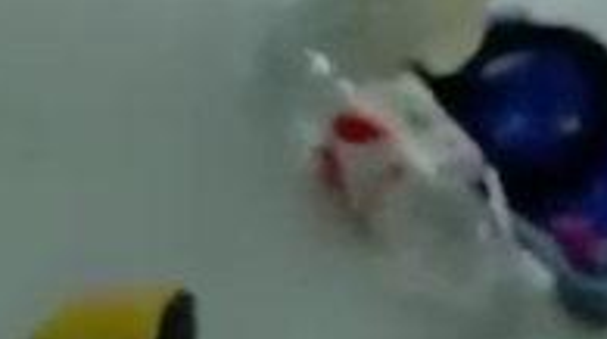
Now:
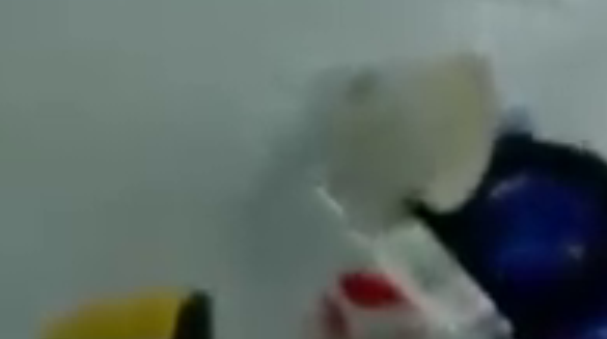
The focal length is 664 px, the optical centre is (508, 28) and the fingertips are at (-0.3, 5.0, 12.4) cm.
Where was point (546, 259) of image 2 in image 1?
[539, 133]
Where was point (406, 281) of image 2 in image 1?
[399, 129]
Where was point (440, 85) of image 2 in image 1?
out of view
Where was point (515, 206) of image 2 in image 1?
[509, 82]
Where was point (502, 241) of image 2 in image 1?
[498, 113]
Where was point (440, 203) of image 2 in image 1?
[436, 66]
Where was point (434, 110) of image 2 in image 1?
out of view
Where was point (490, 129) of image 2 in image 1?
[487, 6]
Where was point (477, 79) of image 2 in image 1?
out of view
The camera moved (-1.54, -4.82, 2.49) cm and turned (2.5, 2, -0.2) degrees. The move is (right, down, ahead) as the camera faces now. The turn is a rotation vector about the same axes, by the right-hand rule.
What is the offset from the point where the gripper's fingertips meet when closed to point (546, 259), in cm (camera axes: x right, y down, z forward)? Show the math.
Match in image 1: (539, 133)
Lens distortion: too large to triangulate
Depth: about 32.4 cm
Right of the camera: about 1.9 cm
Down from the camera: about 11.8 cm
Offset = (right, down, depth) - fingertips = (1.9, 11.8, 32.4) - (-0.3, 5.0, 12.4) = (2.2, 6.8, 20.0) cm
Would closing now pinch that exact spot? no
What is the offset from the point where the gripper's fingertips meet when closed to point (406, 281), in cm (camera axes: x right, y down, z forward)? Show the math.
Match in image 1: (399, 129)
Lens distortion: too large to triangulate
Depth: about 24.4 cm
Right of the camera: about -4.0 cm
Down from the camera: about 9.9 cm
Offset = (right, down, depth) - fingertips = (-4.0, 9.9, 24.4) - (-0.3, 5.0, 12.4) = (-3.7, 4.9, 12.0) cm
Would closing now pinch that exact spot? no
